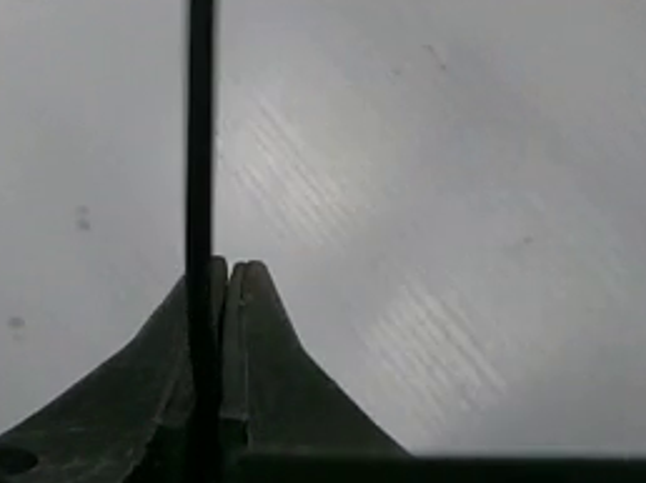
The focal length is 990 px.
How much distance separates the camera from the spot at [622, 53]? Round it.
About 12 inches from the camera.
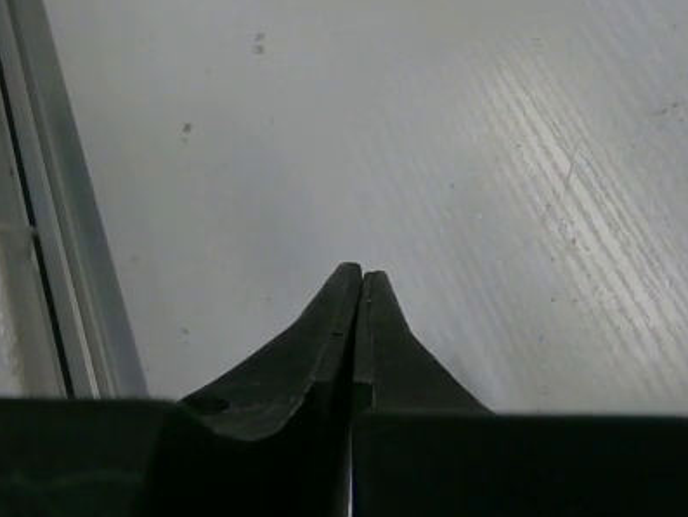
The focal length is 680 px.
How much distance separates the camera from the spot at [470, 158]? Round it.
About 8 inches from the camera.
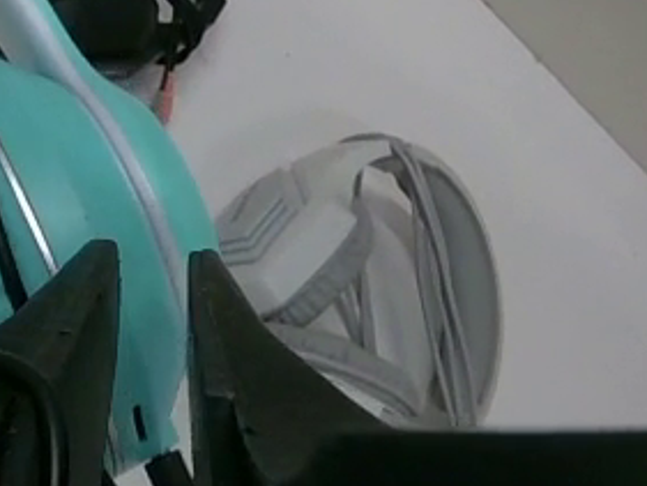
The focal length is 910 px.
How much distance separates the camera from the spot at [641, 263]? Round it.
About 31 inches from the camera.
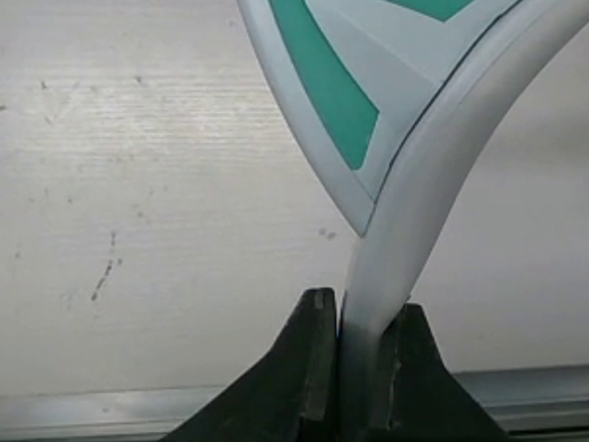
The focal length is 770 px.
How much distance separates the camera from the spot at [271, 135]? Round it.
About 17 inches from the camera.
